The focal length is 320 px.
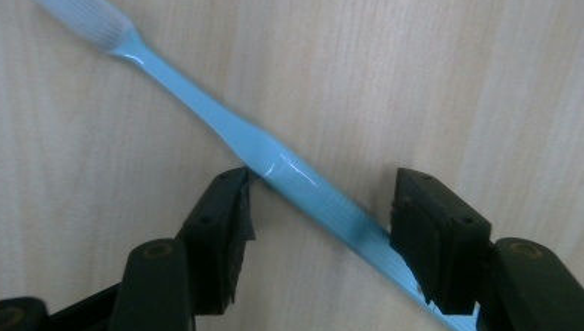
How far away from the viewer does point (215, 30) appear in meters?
0.092

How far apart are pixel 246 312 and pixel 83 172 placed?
72 millimetres

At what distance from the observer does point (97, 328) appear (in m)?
0.060

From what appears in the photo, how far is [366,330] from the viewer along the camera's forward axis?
0.389ft

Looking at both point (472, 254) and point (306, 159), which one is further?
point (306, 159)

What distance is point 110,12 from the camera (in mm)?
90

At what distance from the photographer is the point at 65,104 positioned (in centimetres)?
9.6

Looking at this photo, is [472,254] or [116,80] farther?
[116,80]

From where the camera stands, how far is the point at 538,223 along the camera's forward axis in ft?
0.362

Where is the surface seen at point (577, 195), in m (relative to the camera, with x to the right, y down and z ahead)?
(0.097, 0.010, 0.108)

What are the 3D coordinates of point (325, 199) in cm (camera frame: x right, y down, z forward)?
(1.1, 1.1, 10.4)

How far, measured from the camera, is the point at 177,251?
0.062 m

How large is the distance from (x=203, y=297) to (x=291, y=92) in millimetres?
61

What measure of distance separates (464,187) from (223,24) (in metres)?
0.092

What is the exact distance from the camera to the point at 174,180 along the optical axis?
0.103 m

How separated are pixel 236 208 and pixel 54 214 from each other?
0.231ft

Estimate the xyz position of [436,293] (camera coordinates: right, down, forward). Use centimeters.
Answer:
(3.3, 2.9, 7.2)

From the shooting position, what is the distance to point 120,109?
97mm

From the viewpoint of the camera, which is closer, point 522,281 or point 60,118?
point 522,281
